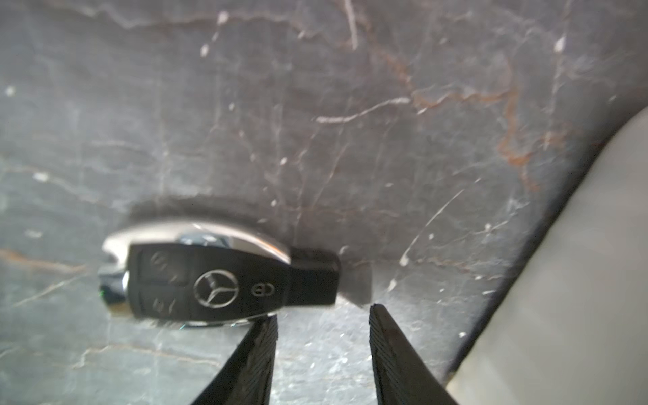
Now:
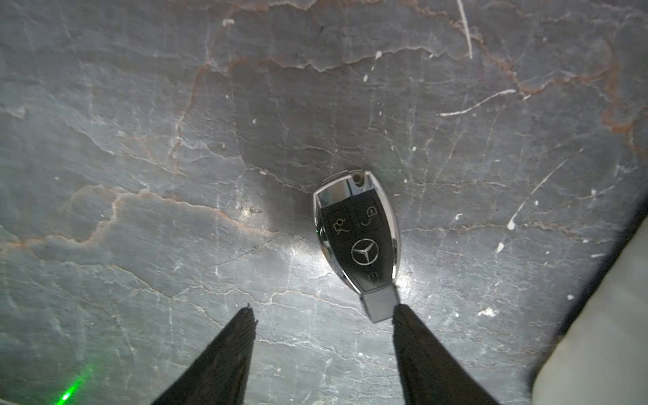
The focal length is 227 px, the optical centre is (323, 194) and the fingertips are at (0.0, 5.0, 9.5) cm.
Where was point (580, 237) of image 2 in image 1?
[473, 273]
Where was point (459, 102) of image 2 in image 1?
[341, 106]
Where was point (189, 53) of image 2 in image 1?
out of view
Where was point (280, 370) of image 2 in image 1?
out of view
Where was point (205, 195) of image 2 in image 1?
out of view
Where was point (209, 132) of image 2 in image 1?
out of view
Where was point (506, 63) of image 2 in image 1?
[398, 63]
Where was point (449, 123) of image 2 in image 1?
[329, 131]
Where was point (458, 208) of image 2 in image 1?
[343, 239]
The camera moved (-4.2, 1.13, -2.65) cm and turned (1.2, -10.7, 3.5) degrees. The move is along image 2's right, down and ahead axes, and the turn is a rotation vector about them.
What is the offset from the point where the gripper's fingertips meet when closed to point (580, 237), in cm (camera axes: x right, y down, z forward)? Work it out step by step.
Same point in image 1: (473, 273)
Lens distortion: small
Without the rotation = (473, 273) rotated by (-1.2, 10.7, -3.5) degrees = (551, 280)
Shift in y = 280 - 237 = 43 px
Pixels from centre = 280 - 194 = 86 px
Depth = (focal length * move down - pixels from centre * move ahead) / shift = (227 * 1.13 - 86 * (-2.65)) / 43 = (256.51 - (-227.9)) / 43 = 484.41 / 43 = 11.3 cm
Right of the camera = (x - centre x) * depth / focal length = (580 - 323) * 11.3 / 227 = 12.8 cm
Down from the camera = (y - centre y) * depth / focal length = (237 - 194) * 11.3 / 227 = 2.1 cm
From the fingertips = (right, down, depth) - fingertips = (12.8, 2.1, 11.3) - (0.0, 5.0, 9.5) = (12.8, -2.9, 1.8) cm
Would closing now pinch that exact spot? no
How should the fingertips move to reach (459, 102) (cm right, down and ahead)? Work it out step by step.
Same point in image 1: (341, 106)
Lens distortion: small
Without the rotation = (341, 106) rotated by (-1.2, 10.7, -3.5) degrees = (379, 107)
Shift in x = 379 - 459 = -80 px
Pixels from centre = 379 - 323 = 56 px
Depth = (focal length * move right - pixels from centre * move ahead) / shift = (227 * (-4.2) - 56 * (-2.65)) / (-80) = (-953.4 - (-148.4)) / (-80) = -805 / (-80) = 10.1 cm
Right of the camera ≈ 6.1 cm
Down from the camera ≈ -3.8 cm
From the fingertips = (right, down, depth) - fingertips = (6.1, -3.8, 10.1) - (0.0, 5.0, 9.5) = (6.1, -8.8, 0.6) cm
Would closing now pinch that exact spot? no
